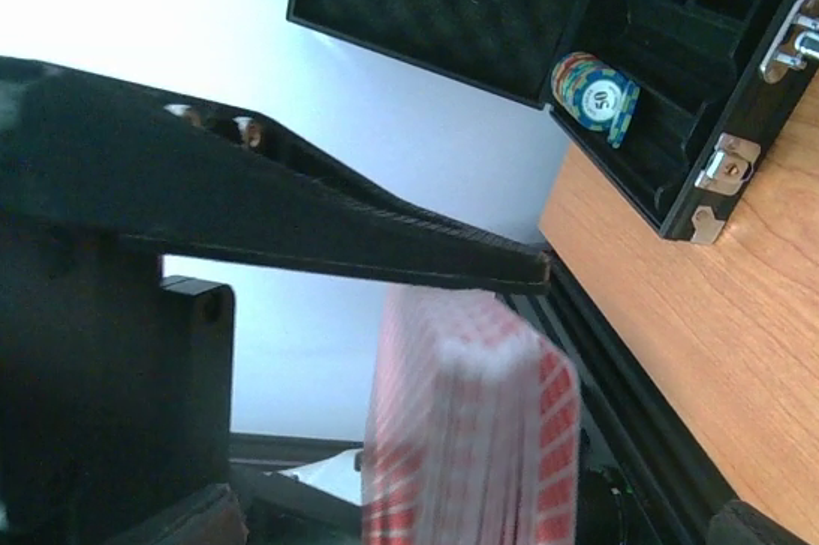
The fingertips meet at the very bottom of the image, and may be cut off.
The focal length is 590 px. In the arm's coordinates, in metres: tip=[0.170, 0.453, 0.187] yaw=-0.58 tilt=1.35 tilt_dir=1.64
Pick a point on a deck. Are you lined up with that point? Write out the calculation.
Deck: at (473, 458)
Going straight down, the gripper lands: right of the image
Gap right in the image ≈ 0.032 m (as if seen from straight overhead; perspective puts the point's pixel left of the landing spot)
Gap up in the image ≈ 0.003 m
Image right, in the arm's axes = (cos(yaw), sin(yaw)) = (cos(-0.58), sin(-0.58)) = (0.836, -0.548)
Image up, in the arm's axes = (-sin(yaw), cos(yaw)) = (0.548, 0.836)
Move = gap right × image right + gap up × image up = 0.032 × (0.836, -0.548) + 0.003 × (0.548, 0.836) = (0.028, -0.015) m
Goal = tip + move = (0.170, 0.453) + (0.028, -0.015) = (0.198, 0.438) m
Length of the move = √(0.028² + (-0.015)²) = 0.032 m
Lined up (within 0.02 m)? 0.032 ≥ 0.02, so no
